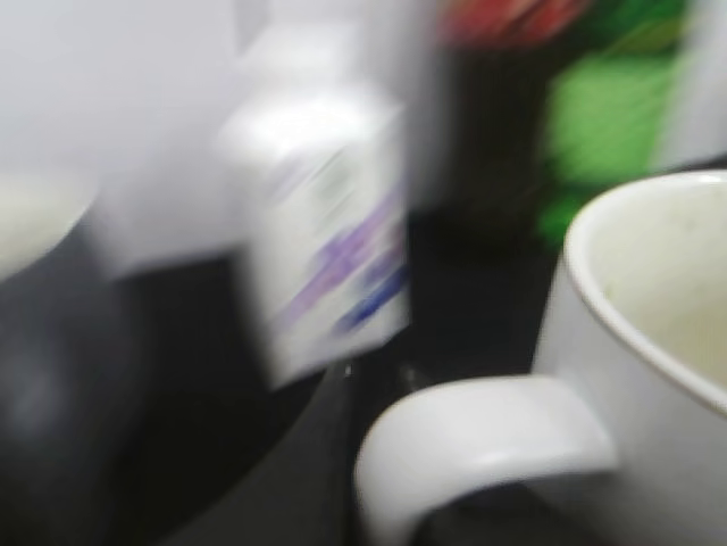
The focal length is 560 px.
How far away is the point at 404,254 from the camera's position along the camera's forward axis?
31.2 cm

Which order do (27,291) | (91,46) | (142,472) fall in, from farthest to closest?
(91,46)
(142,472)
(27,291)

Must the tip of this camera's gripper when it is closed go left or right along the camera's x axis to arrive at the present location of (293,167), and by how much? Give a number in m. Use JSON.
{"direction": "left", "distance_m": 0.027}

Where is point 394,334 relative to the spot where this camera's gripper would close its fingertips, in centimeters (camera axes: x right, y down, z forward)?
(1.1, 0.1, 12.9)

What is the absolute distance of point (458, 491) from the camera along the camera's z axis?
0.071m

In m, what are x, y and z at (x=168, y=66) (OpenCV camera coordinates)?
(-0.096, -0.092, 0.276)

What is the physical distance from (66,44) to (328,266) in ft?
0.546

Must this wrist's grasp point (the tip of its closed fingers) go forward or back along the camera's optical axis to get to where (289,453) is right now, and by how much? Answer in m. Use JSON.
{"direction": "back", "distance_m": 0.038}

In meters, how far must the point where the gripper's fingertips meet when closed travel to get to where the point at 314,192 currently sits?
0.098

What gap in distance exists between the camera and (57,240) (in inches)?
6.27

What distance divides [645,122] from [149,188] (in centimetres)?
25.1

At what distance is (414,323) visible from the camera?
25.5 cm

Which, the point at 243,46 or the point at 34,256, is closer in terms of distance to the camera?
the point at 34,256

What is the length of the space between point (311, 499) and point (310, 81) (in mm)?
153

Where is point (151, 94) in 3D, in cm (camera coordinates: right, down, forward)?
(-10.5, -7.9, 27.9)

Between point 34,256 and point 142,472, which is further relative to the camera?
point 142,472

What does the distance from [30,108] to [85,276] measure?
5.64 inches

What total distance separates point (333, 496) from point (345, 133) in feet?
0.474

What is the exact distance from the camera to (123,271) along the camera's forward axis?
0.313m

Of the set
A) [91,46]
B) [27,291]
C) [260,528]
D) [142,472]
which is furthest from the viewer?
[91,46]

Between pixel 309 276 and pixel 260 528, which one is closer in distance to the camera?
pixel 260 528

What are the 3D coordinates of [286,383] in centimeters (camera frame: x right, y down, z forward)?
(-3.1, 5.2, 22.5)

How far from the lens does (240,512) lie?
0.067m

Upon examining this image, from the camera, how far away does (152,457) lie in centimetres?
19.7

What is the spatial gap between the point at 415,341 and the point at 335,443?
6.36 inches

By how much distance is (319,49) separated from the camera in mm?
192

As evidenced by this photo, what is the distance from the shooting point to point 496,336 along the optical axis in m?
0.243
